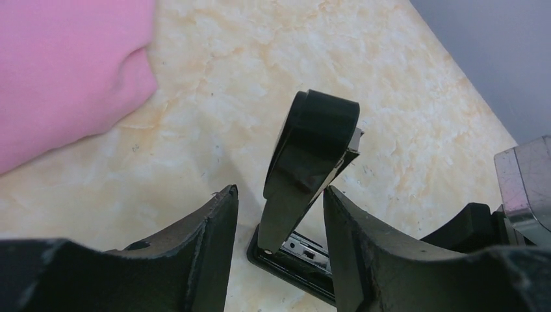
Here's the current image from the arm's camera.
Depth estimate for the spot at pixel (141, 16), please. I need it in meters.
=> 0.232 m
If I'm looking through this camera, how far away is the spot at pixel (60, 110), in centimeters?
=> 17.9 cm
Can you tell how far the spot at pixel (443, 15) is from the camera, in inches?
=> 21.9 in
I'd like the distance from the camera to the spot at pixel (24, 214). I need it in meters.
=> 0.178 m
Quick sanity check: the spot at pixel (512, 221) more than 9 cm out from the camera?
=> yes
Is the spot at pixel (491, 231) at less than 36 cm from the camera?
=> yes
